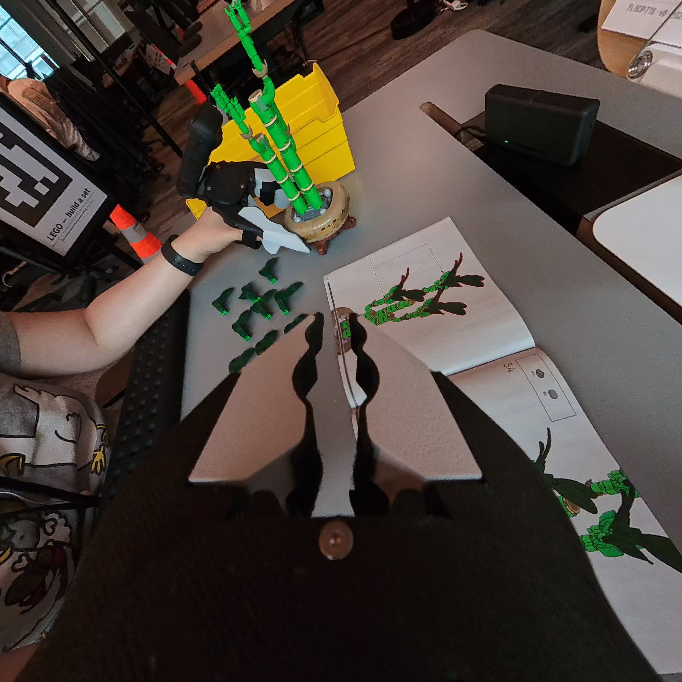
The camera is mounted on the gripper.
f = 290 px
**Question:** If I'm looking through this camera, how far away is the black box at <539, 122>, in cm?
**Answer:** 31.2 centimetres

**Question:** The model at <280, 147> or the yellow bin at <313, 122>, farther from camera?
**Answer:** the yellow bin

**Question:** Checking: how far is the yellow bin at <313, 122> from the open instruction booklet at <424, 332>, in cm?
**Answer:** 35.2 centimetres

**Question:** Check: the point at <81, 143> nearer than 470 centimetres to camera? Yes or no?
**Answer:** yes

**Question:** Can you tell me whether the open instruction booklet at <424, 332> or the point at <623, 448> is closer to the camera?
**Answer:** the point at <623, 448>

**Question:** depth from camera for the point at <477, 267>
Measure in cm.
**Answer:** 30.6 centimetres

